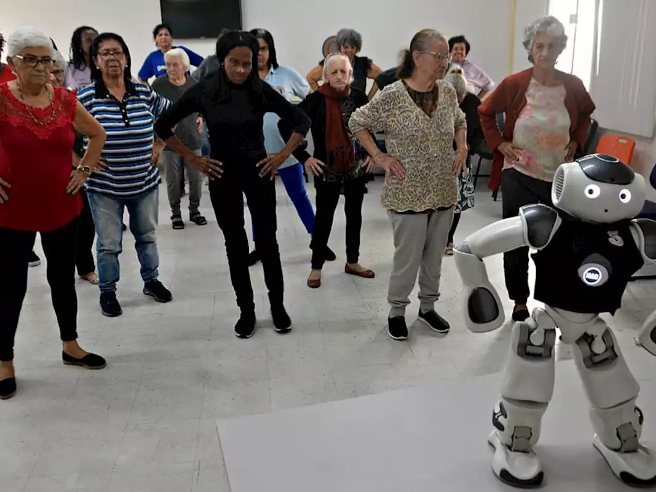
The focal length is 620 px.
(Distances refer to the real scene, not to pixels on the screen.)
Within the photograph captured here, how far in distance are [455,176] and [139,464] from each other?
1656 mm

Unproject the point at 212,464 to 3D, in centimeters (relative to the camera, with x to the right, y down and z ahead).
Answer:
(-37, 70, 198)

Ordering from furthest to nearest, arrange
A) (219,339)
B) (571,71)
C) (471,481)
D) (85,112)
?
(571,71) → (219,339) → (85,112) → (471,481)

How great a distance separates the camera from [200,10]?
271 inches

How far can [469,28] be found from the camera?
6968 millimetres

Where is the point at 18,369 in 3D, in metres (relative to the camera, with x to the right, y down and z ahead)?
(-1.31, 0.53, 2.63)

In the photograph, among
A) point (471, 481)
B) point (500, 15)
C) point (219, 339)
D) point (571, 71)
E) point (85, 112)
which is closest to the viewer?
point (471, 481)

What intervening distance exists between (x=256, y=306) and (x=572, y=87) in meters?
1.84

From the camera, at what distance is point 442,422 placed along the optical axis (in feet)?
6.73

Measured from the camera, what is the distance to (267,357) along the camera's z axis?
2.71 metres

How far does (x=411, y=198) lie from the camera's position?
2582 millimetres

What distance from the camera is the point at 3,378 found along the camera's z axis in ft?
8.01

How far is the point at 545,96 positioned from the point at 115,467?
85.1 inches

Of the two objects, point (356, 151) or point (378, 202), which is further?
point (378, 202)

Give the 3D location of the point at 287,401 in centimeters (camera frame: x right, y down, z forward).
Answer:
(-15, 59, 235)

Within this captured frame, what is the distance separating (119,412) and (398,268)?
1.28 meters

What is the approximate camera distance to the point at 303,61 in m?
7.09

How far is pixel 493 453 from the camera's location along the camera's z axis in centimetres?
187

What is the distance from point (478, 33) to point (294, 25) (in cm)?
206

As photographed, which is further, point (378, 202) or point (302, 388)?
point (378, 202)

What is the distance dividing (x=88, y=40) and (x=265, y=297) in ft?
6.85

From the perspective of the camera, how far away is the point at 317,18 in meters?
6.95

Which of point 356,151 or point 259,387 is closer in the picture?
point 259,387
